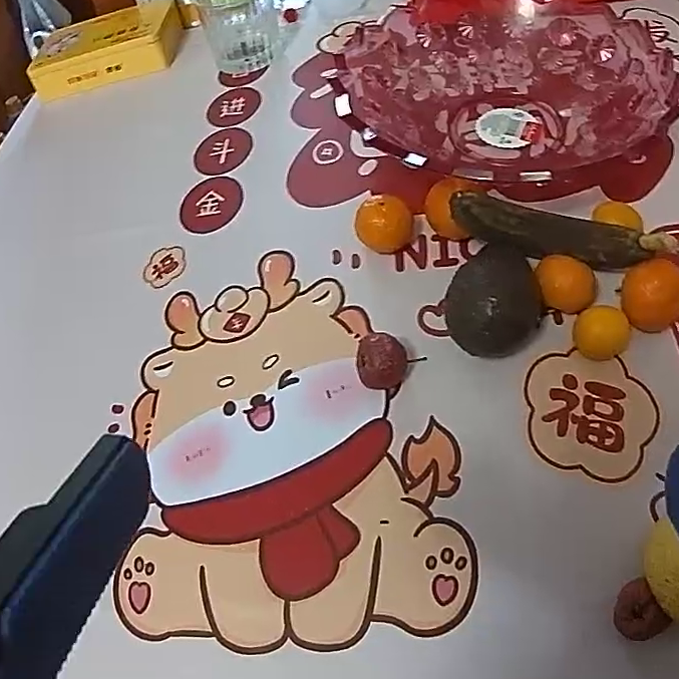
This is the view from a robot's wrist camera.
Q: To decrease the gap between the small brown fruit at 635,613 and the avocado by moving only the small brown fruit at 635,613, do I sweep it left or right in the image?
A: left
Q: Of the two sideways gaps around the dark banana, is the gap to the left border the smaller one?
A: no
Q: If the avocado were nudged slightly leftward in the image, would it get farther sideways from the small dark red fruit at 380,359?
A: no
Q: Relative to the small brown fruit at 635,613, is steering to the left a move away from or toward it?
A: away from
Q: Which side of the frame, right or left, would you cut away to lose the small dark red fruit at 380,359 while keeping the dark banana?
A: left
